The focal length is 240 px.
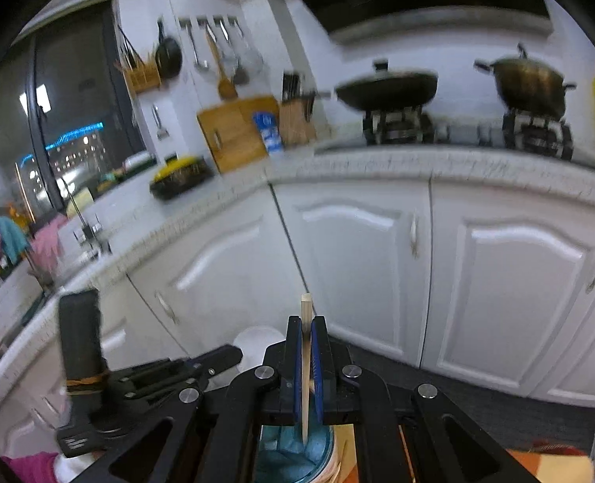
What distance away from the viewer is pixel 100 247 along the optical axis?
63.4cm

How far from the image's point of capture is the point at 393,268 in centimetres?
56.8

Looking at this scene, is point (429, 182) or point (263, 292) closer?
point (429, 182)

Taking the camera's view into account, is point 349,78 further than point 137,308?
Yes

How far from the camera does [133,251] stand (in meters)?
0.42

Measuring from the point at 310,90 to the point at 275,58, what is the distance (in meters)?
0.23

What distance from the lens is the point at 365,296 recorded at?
0.69 m

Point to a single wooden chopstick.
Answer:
(305, 353)

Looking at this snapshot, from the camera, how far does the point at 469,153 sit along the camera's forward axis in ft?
1.03

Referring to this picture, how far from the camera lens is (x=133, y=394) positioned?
0.11 metres

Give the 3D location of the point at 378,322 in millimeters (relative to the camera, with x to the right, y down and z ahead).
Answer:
(264, 257, 720)

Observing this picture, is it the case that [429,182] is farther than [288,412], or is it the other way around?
[429,182]

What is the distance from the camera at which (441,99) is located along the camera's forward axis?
0.69 m

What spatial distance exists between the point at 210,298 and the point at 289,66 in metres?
0.99

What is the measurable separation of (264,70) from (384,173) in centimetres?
90.0

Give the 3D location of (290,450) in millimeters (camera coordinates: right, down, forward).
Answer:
(-8, 205, 173)

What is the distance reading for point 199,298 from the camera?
57.4 cm
